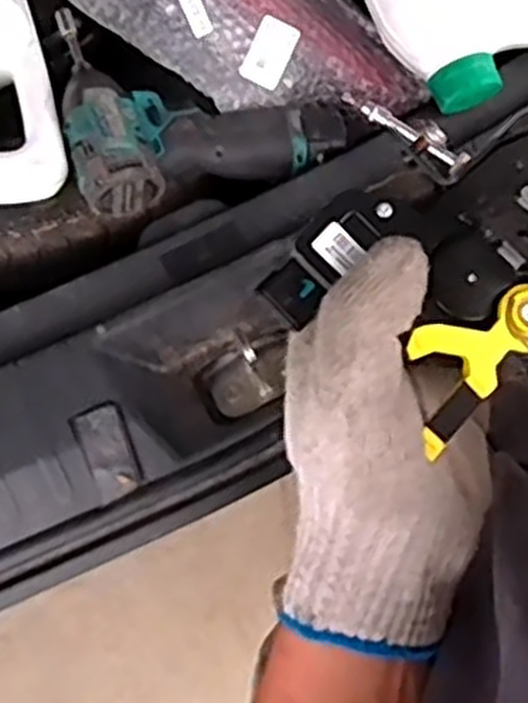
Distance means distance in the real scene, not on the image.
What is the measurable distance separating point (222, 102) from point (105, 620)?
86.6cm

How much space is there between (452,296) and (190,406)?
331 mm

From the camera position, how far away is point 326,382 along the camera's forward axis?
283 mm

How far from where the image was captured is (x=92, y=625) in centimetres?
130.2

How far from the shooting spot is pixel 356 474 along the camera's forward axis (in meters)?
0.282

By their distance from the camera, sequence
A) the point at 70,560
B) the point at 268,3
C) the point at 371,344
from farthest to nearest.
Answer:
1. the point at 268,3
2. the point at 70,560
3. the point at 371,344

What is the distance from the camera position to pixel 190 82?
2.183 feet

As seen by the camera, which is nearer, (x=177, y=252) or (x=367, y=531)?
(x=367, y=531)

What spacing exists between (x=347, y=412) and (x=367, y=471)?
19 mm

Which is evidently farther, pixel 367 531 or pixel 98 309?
pixel 98 309

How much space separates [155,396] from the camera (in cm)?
61.6

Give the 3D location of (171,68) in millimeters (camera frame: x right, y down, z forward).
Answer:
(-72, -220, 675)

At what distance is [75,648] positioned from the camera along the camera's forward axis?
130.7 centimetres

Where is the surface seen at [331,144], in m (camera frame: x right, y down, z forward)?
(0.052, -0.158, 0.665)

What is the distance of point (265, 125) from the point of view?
66.0 centimetres

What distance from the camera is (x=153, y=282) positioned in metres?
0.633

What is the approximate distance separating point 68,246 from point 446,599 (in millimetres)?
469

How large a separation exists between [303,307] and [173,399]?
32.3cm

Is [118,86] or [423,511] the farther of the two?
[118,86]

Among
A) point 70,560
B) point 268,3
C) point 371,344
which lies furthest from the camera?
point 268,3

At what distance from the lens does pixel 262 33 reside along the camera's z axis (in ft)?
2.170

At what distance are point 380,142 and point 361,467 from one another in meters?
0.408

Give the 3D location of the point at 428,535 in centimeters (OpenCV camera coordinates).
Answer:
(5.3, 5.8, 29.6)
